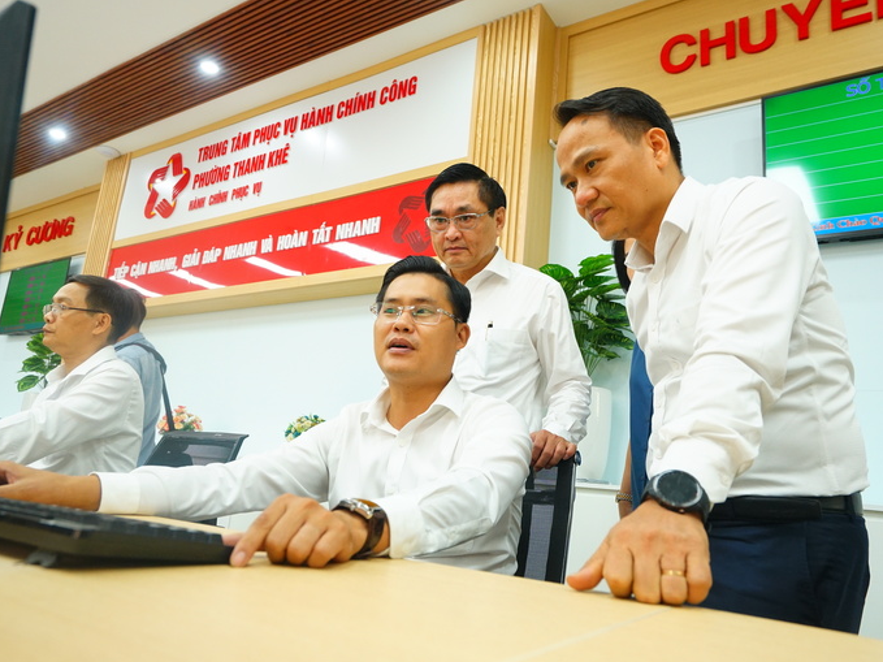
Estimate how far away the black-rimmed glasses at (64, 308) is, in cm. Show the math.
Opposite edges: (43, 315), (102, 310)
Physical size ≈ 14.8 cm
Size in pixels = √((102 - 43)² + (315 - 310)²) = 59 px
Focal length ≈ 650 px
Depth = focal length × physical size / size in pixels = 650 × 14.8 / 59 = 163.1 cm
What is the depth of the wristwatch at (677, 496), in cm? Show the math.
Opposite edges: (646, 482), (711, 506)
Physical size ≈ 6.3 cm
Size in pixels = √((711 - 646)² + (506 - 482)²) = 69 px
Depth = focal length × physical size / size in pixels = 650 × 6.3 / 69 = 59.3 cm
